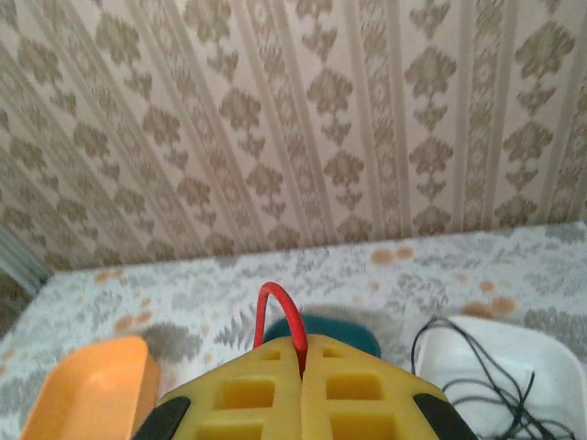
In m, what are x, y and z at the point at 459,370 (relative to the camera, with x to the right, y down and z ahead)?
(0.213, 0.197, 0.462)

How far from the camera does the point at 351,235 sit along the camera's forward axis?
2.289ft

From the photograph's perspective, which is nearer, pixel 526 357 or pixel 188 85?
pixel 526 357

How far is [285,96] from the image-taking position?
0.536 meters

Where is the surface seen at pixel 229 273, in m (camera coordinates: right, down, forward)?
(-0.131, 0.107, 0.708)

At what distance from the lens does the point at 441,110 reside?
1.723 feet

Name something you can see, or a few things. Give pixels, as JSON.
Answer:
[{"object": "black cable", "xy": [492, 379]}, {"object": "red cable", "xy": [295, 321]}]

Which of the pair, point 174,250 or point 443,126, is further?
point 174,250

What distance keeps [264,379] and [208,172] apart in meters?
0.600

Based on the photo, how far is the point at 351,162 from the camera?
59.6 centimetres

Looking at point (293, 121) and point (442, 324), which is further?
point (293, 121)

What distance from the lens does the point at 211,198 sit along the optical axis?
2.221ft

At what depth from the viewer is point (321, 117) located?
0.552 metres

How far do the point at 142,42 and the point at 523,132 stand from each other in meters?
0.574

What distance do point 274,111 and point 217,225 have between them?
0.273 m

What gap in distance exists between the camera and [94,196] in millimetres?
705

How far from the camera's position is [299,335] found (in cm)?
8.5

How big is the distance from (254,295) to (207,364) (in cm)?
14.1
